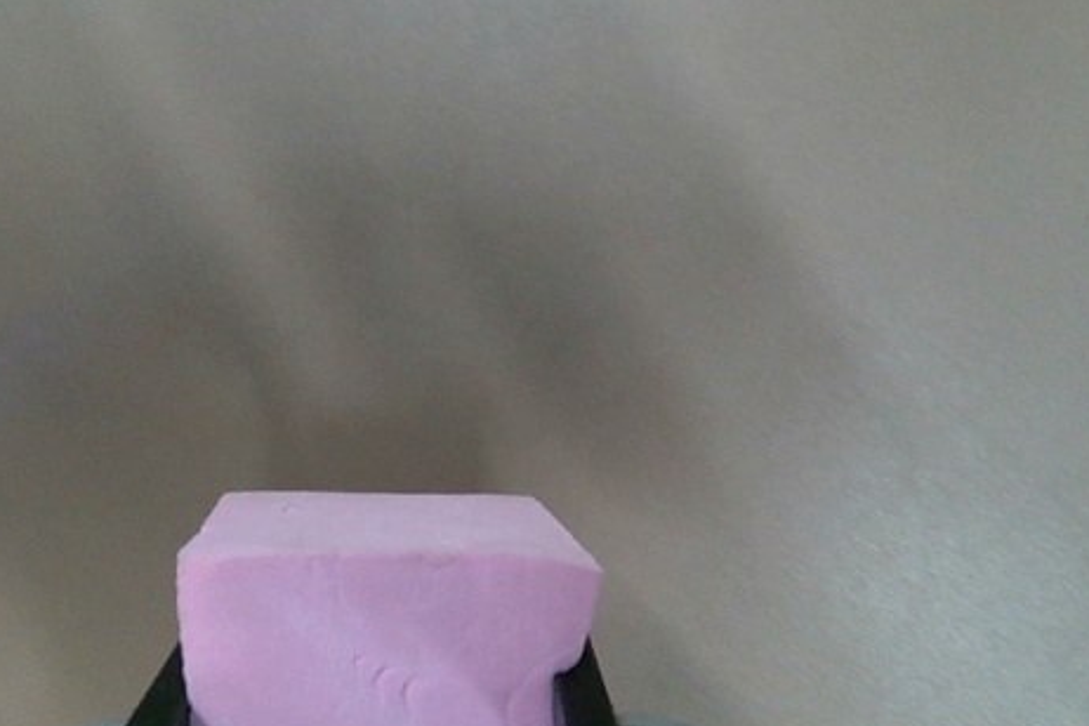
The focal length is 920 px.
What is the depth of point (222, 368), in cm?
28.2
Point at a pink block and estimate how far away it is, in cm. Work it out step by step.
Position in the image: (375, 639)
Edges: (189, 693), (550, 693)
Size in pixels = 550 - 189 = 361 px
Real size ~ 5.3 cm
Depth = focal length * real size / size in pixels = 920 * 5.3 / 361 = 13.5 cm
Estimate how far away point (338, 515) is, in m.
0.152
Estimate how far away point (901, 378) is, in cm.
22.7
